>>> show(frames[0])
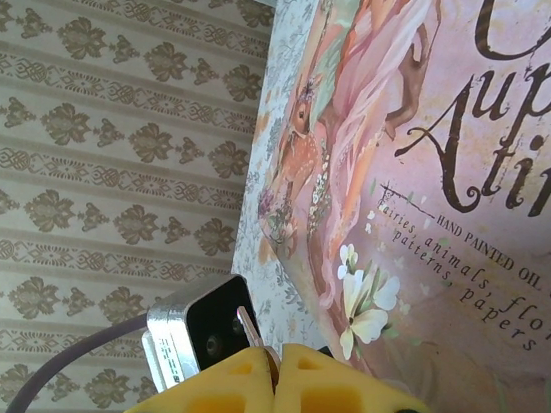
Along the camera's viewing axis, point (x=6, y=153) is 59.5 cm out.
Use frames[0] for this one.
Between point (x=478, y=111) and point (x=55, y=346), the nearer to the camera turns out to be point (x=478, y=111).
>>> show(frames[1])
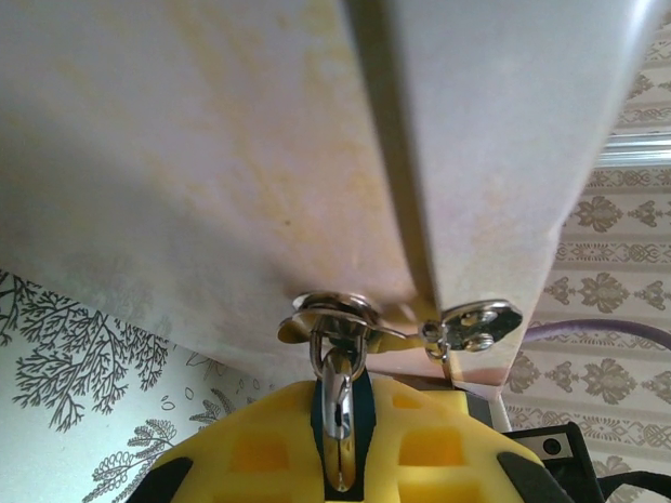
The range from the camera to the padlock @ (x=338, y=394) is 6.7 cm.
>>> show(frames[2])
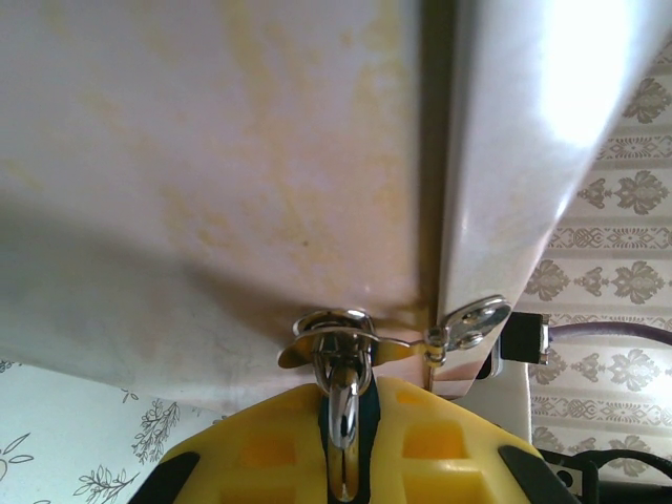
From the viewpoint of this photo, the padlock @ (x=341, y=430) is 6.6 cm away.
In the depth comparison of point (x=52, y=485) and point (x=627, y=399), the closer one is point (x=52, y=485).
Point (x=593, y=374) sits 66.1 cm from the camera.
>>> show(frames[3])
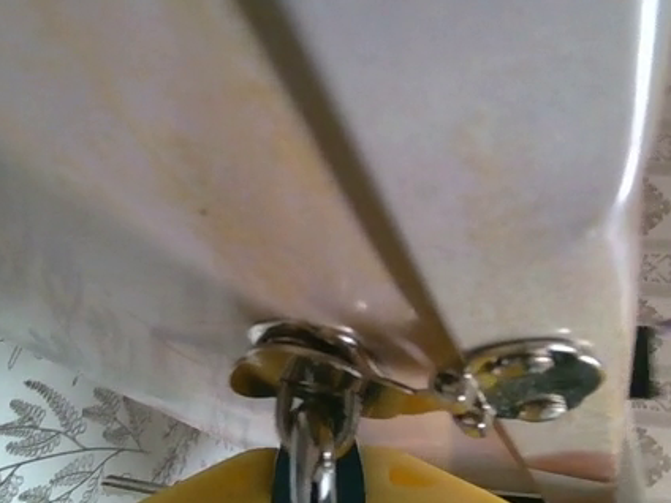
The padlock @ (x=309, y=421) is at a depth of 7.2 cm.
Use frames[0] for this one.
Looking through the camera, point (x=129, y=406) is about 65.3 cm away.
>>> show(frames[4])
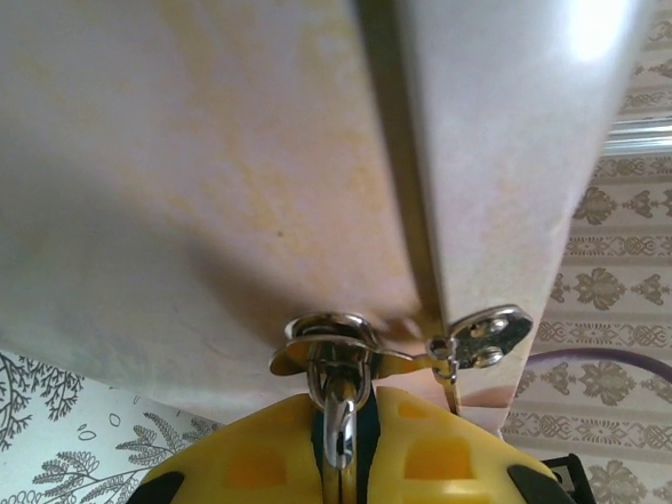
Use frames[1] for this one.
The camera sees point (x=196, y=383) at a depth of 14.6 cm.
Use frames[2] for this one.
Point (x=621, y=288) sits 64.4 cm from the camera.
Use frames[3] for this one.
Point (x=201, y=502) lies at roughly 7.4 cm from the camera.
